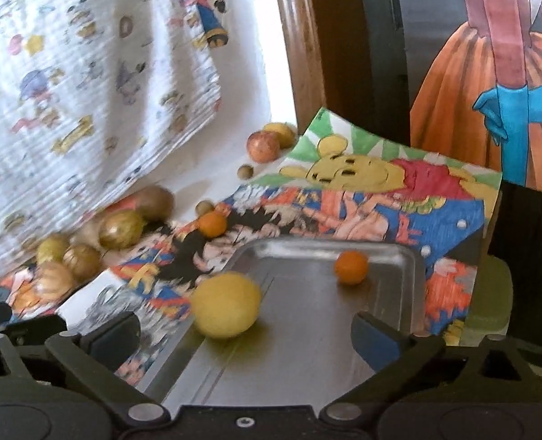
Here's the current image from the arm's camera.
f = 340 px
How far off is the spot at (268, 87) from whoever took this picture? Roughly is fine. ~695 millimetres
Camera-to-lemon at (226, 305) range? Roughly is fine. ~266 millimetres
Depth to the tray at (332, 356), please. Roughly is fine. ~250 millimetres
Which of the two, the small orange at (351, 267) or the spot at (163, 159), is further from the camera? the spot at (163, 159)
